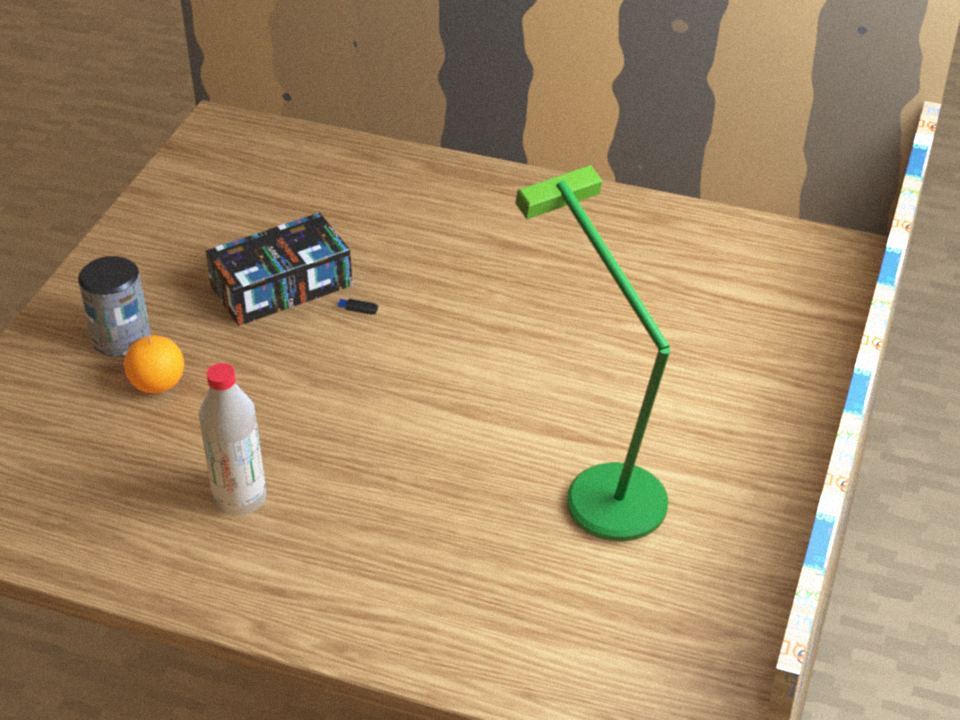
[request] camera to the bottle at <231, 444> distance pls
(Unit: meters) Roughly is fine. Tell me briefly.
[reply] Maybe 1.8 m.
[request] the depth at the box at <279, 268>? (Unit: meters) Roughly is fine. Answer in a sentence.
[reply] It's roughly 2.1 m from the lens.
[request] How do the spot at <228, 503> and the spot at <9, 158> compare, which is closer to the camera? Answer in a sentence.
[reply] That's the spot at <228, 503>.
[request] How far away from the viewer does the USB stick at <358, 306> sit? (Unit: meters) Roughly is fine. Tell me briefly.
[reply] 2.1 m or so.
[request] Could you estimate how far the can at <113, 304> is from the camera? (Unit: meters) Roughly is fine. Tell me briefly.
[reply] Depth: 2.0 m.
